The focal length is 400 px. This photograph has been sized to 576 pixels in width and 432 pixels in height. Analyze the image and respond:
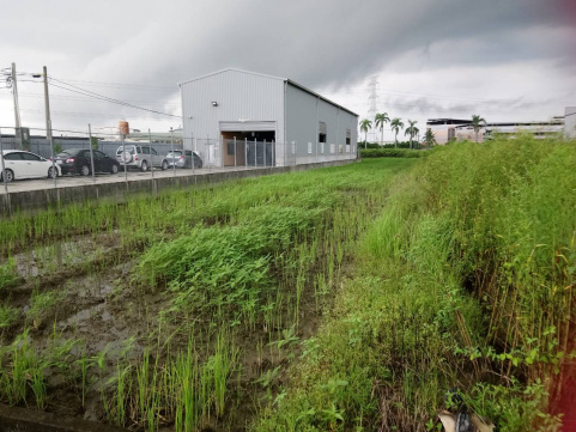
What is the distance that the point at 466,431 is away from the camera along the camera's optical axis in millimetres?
2059

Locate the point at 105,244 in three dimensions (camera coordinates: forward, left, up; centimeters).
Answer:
(666, 308, -48)

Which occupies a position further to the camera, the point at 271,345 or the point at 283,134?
the point at 283,134

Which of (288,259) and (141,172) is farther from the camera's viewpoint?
(141,172)

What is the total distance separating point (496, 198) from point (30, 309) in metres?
4.77

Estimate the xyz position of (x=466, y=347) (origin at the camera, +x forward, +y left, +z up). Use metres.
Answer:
(2.96, -1.32, -0.97)

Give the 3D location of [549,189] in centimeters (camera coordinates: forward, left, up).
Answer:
(256, -166, 17)

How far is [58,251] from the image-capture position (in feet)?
20.3

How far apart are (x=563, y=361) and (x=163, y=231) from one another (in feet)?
20.2

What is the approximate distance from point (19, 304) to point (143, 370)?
94.9 inches

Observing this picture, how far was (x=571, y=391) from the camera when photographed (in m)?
2.21

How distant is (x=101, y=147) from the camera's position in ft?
90.3

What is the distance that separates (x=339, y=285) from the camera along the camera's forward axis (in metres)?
4.60

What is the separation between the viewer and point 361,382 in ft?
8.28

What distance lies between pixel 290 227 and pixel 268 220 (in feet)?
1.34

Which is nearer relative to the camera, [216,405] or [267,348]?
[216,405]

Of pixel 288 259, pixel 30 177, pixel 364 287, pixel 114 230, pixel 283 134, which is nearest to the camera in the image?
pixel 364 287

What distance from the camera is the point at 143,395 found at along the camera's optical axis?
2.58 meters

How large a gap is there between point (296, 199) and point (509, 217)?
290 inches

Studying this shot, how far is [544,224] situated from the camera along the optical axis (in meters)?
2.44

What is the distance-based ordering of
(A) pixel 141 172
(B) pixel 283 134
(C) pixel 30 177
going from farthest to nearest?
(B) pixel 283 134 > (A) pixel 141 172 > (C) pixel 30 177

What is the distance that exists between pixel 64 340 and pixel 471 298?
3.63 metres

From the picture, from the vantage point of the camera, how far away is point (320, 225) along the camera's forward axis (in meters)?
7.69
